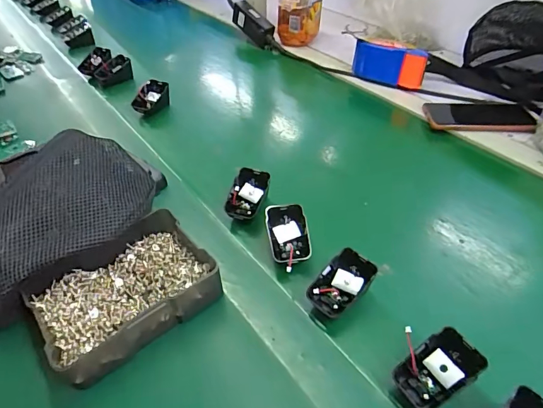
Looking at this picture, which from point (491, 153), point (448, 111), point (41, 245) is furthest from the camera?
point (448, 111)

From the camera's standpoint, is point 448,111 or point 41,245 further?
point 448,111

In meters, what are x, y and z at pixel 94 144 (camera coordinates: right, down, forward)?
(-0.204, -0.069, 0.468)

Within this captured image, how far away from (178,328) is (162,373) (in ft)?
0.14

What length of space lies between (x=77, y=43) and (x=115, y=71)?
9.05 inches

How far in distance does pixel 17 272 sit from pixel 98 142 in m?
0.17

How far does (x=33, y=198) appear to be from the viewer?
0.41 metres

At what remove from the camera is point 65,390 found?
36.0cm

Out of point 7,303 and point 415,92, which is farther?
point 415,92

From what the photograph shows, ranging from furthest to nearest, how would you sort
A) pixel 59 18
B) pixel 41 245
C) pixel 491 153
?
pixel 59 18, pixel 491 153, pixel 41 245

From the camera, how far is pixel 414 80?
728 millimetres

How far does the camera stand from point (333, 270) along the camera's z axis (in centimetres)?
41.7

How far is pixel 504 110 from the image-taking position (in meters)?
0.66

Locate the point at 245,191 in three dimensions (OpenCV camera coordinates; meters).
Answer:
(-0.033, -0.016, 0.517)

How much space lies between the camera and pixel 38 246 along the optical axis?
38.4 centimetres

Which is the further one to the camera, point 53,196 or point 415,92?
point 415,92

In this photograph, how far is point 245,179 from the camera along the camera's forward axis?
520 mm

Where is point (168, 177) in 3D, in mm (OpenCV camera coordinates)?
(-140, -35, 550)

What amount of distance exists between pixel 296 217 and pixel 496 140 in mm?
358

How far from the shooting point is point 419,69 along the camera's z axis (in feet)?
2.34

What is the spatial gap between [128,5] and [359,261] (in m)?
1.17

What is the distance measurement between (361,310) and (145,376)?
0.708 ft

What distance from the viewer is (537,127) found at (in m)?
0.61
